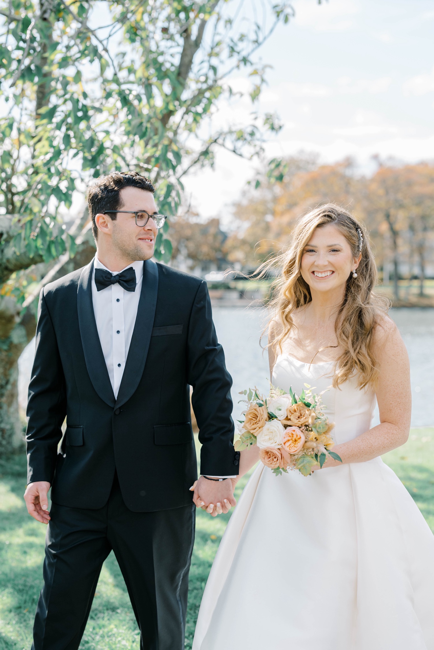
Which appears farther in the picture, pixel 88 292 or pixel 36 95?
pixel 36 95

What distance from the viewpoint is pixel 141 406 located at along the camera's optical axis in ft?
8.04

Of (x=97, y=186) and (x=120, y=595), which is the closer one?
(x=97, y=186)

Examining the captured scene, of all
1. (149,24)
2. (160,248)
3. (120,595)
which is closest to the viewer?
(120,595)

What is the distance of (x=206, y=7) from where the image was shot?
575cm

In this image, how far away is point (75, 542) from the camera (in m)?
2.38

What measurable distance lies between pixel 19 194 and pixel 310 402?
350 centimetres

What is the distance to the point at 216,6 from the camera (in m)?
6.27

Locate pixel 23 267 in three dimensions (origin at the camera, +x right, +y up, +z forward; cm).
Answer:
(-202, 60, 592)

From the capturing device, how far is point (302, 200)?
37.5 metres

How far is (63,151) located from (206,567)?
3.31 meters

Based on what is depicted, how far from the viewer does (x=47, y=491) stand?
254 cm

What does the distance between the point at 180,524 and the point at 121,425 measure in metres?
0.52

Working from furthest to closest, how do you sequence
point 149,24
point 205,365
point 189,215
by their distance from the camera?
point 189,215 → point 149,24 → point 205,365

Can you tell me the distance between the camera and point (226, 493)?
248 centimetres

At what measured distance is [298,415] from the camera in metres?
2.31

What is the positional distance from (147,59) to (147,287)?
127 inches

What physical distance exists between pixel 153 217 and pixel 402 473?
5.23 metres

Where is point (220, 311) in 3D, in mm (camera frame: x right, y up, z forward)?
(225, 930, 38469)

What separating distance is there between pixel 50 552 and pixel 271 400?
1143mm

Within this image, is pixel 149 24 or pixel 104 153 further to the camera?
pixel 149 24

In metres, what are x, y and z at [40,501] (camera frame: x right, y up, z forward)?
(-0.78, -0.78, 2.50)

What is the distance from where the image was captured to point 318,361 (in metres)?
2.79
